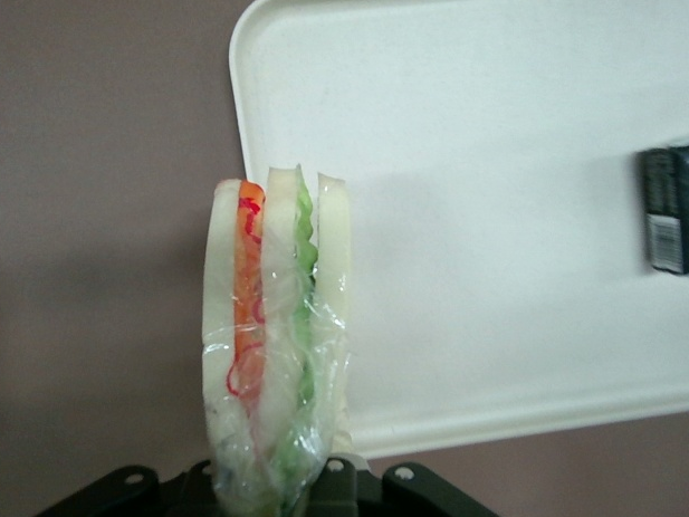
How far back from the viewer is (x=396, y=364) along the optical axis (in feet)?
0.882

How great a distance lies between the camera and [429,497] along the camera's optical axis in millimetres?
99

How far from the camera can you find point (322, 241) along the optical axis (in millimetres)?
137

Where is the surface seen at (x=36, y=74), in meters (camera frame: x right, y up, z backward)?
(-0.161, 0.096, -0.227)

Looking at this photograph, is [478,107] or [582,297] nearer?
[478,107]

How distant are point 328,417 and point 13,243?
22.5 cm

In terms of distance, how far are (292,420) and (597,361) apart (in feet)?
0.811

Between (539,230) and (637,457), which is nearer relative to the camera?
(539,230)

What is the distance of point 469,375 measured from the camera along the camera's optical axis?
10.79 inches

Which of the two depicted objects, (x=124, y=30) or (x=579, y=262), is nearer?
(x=124, y=30)

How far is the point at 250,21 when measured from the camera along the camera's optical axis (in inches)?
8.77

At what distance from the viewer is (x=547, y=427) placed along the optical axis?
285 mm

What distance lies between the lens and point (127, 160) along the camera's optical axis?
9.36 inches

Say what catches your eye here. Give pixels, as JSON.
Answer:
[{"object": "clear-wrapped triangular white-bread sandwich", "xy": [277, 347]}]

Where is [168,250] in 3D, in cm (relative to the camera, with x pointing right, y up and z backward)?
(-10.2, 0.4, -24.8)

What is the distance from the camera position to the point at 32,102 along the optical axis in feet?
0.752

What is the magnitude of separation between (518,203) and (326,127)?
0.395 ft

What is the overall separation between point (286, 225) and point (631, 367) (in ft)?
0.872
